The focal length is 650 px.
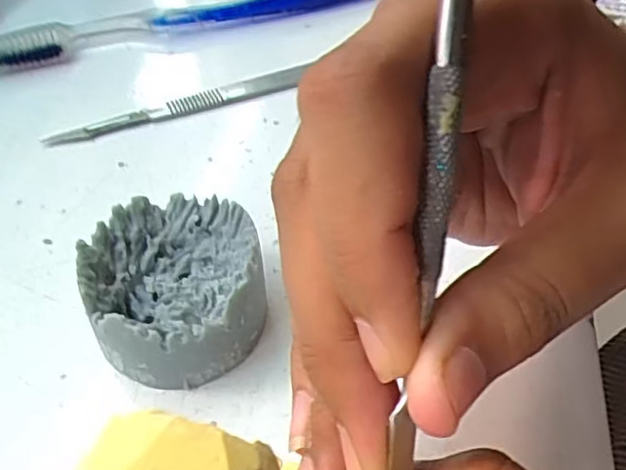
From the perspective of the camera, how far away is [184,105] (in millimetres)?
275

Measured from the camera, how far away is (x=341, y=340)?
101 mm

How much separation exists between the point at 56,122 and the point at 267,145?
0.12 m

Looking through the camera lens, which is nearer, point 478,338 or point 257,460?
point 257,460

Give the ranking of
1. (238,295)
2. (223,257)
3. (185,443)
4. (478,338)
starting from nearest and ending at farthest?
(185,443) → (478,338) → (238,295) → (223,257)

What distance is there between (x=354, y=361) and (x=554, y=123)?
5.6cm

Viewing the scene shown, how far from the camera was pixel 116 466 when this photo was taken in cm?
6.9

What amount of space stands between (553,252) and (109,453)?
7.5 centimetres

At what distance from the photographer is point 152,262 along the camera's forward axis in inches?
7.69

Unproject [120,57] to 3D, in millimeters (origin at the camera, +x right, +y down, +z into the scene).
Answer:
(-94, -86, 315)

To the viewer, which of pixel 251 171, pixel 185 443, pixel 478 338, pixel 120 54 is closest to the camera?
pixel 185 443

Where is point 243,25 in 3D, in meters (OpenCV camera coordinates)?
(-0.035, -0.104, 0.321)

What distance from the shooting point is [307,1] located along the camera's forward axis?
0.32 metres

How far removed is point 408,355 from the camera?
0.10m

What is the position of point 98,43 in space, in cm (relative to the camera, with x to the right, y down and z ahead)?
(-10.3, -9.2, 31.1)

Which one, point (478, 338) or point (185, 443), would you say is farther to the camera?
point (478, 338)

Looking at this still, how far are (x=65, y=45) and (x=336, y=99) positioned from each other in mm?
247

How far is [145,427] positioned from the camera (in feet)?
0.24

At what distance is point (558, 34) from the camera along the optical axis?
10.7cm

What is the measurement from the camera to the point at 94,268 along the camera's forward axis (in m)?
0.18

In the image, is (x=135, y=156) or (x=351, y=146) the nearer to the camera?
(x=351, y=146)

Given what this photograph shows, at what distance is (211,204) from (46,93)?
157 millimetres

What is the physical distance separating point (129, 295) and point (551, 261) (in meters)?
0.12
